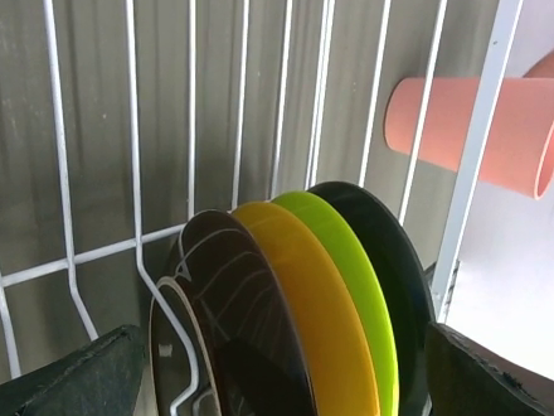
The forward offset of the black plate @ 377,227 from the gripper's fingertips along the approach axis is 3.1 in.
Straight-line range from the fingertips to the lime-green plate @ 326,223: 2.7 in.
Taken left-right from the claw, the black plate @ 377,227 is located 1.7 in to the right.
